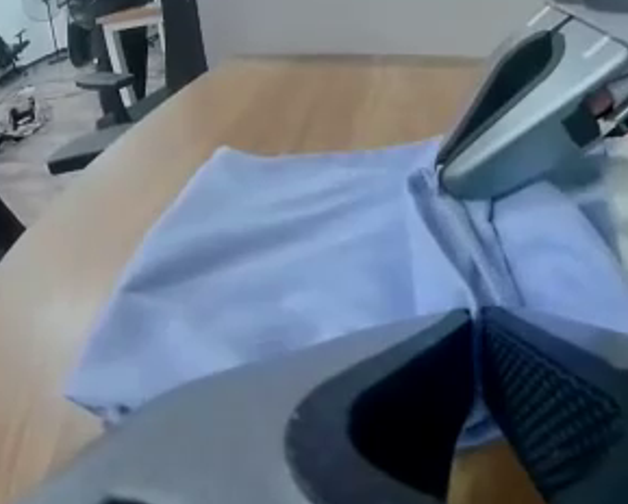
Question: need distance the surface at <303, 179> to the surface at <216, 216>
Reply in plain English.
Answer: Estimated: 0.049m.

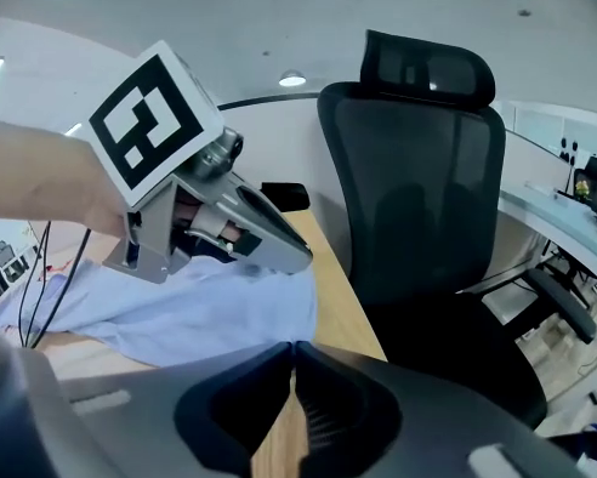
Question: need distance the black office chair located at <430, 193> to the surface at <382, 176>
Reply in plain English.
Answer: Estimated: 0.128m.

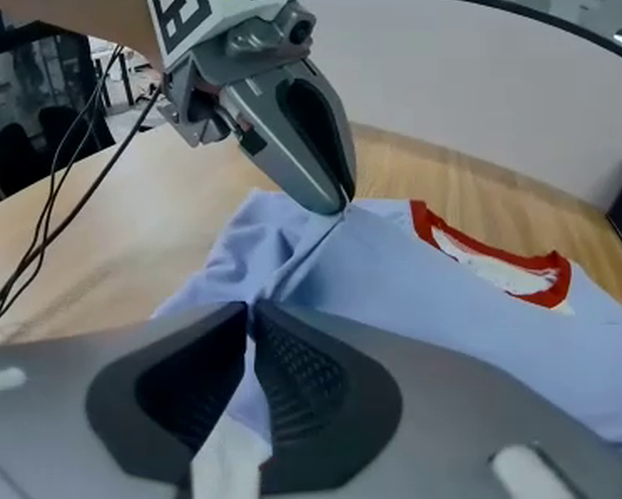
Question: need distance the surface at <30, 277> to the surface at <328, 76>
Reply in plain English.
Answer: Estimated: 0.520m.

